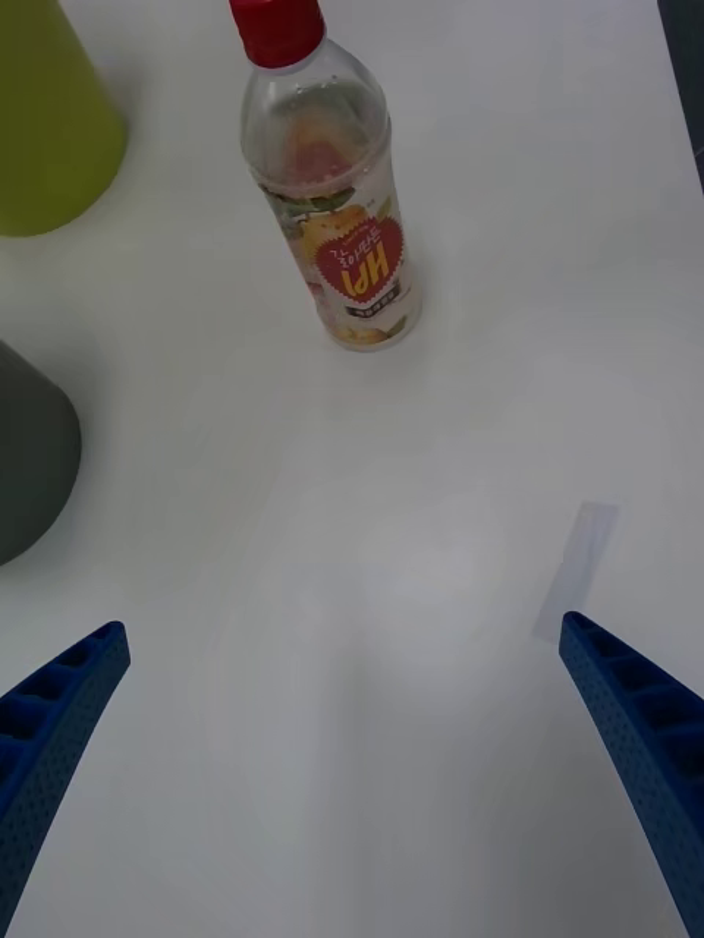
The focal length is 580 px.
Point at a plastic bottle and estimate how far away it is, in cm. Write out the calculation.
Position in the image: (330, 205)
Opposite edges: (256, 183), (390, 160)
Apparent span = √((390 - 256)² + (183 - 160)²) = 136 px
Real span ≈ 6.2 cm
Depth = focal length × real span / apparent span = 580 × 6.2 / 136 = 26.4 cm
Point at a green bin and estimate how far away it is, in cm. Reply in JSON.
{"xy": [47, 123], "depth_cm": 41.7}
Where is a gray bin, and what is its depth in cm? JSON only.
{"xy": [25, 462], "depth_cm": 36.0}
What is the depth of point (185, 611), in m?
0.362
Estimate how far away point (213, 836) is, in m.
0.322
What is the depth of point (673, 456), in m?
0.325
